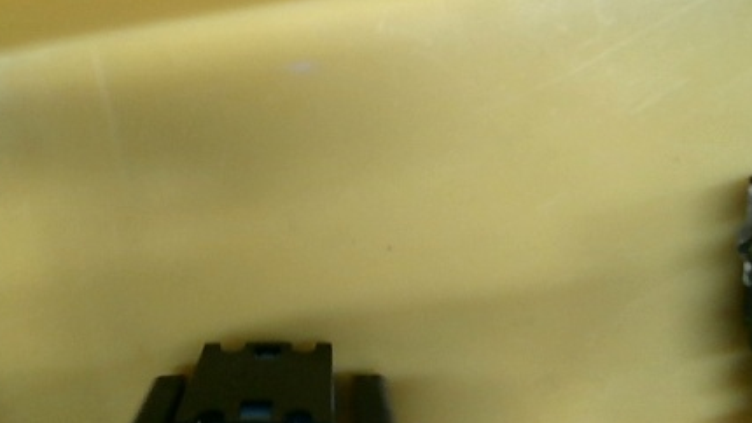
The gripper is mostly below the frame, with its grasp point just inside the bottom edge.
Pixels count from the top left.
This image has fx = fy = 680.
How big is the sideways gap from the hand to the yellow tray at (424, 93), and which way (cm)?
3.4 centimetres to the right, approximately.
